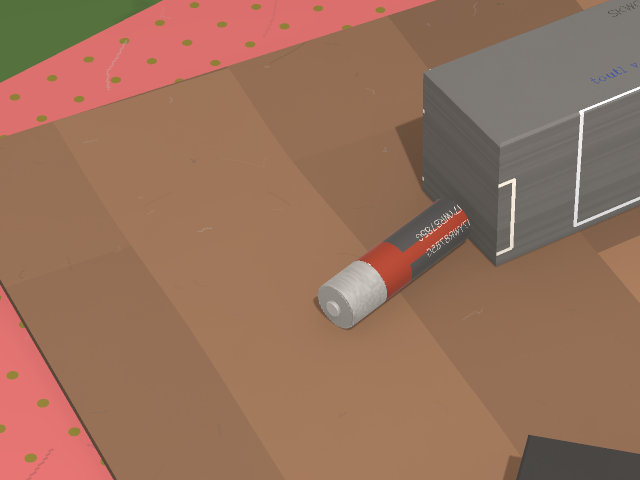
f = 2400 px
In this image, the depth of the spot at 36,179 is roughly 726 mm.
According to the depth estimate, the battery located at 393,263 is 675 mm from the camera.
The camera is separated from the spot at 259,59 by 767 mm.
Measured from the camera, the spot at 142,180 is 724 mm away.
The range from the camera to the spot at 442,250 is 686 mm.
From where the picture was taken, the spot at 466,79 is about 683 mm away.
